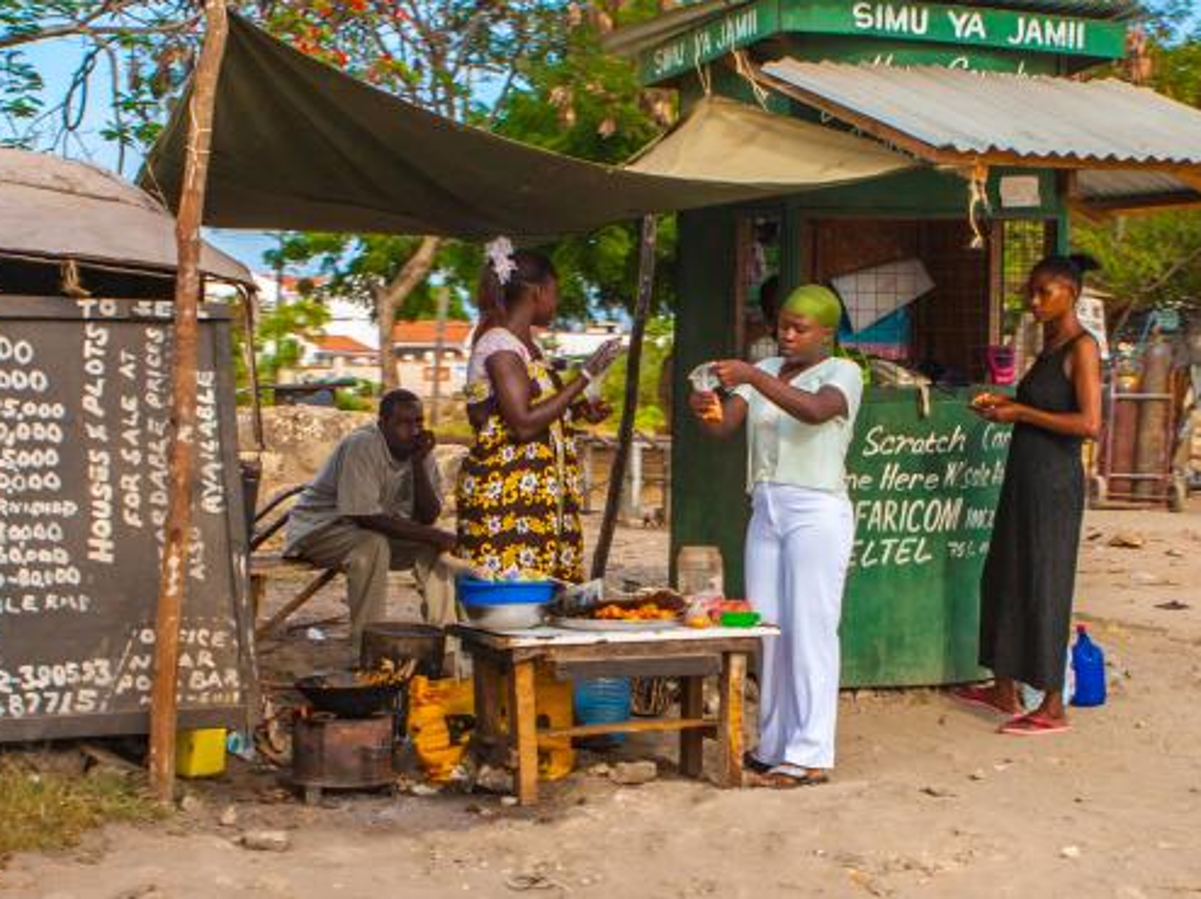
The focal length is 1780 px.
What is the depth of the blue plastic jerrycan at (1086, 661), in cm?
709.8
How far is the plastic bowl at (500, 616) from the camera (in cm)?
563.7
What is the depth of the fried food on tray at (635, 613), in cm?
589.1
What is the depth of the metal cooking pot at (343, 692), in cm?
563.3
